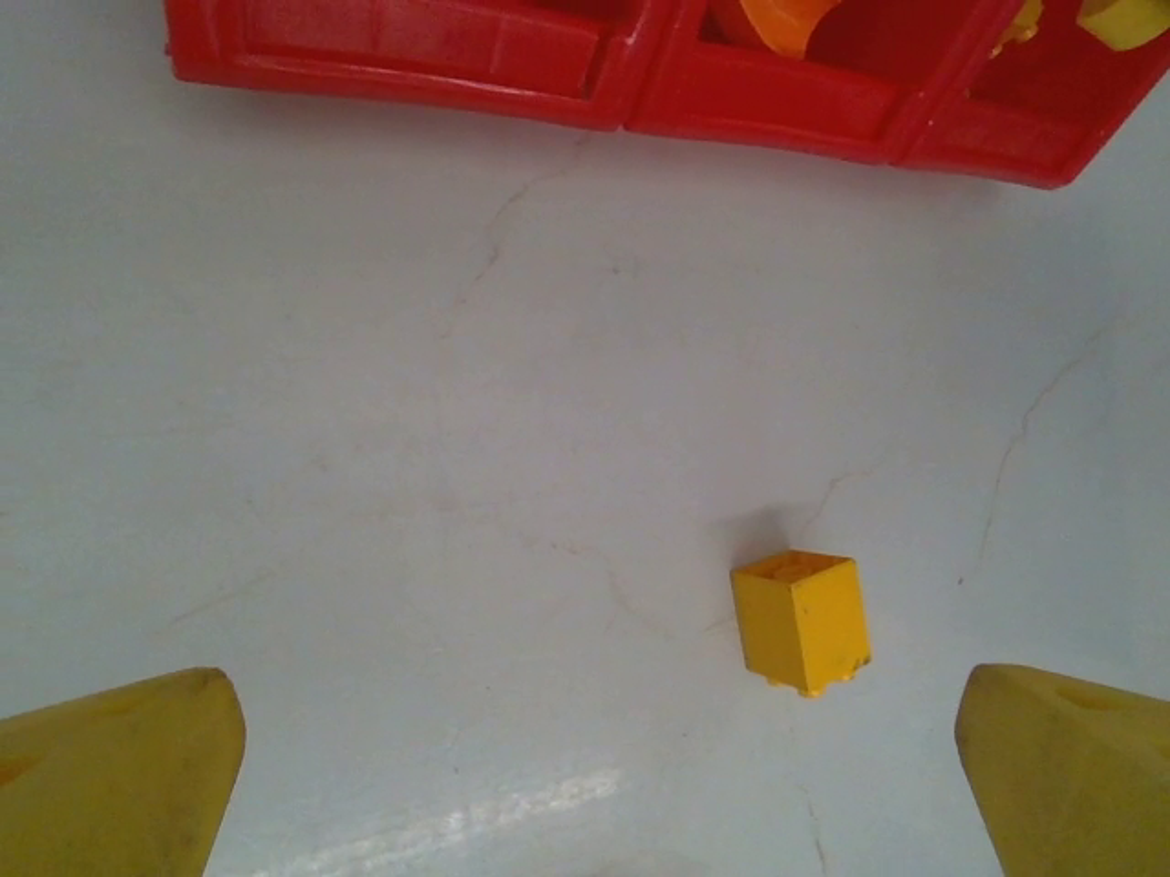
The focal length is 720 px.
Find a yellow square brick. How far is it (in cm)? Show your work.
Position in the image: (799, 622)
Edges: (790, 550), (815, 696)
Apparent size = √((815 − 790)² + (696 − 550)²) = 148 px
Actual size ≈ 5.3 cm
Depth = focal length × actual size ÷ apparent size = 720 × 5.3 ÷ 148 = 25.8 cm
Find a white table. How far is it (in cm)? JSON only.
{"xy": [366, 457], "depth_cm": 20.4}
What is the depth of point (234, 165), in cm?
19.1
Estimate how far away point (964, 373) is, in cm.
33.4
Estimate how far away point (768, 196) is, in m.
0.280
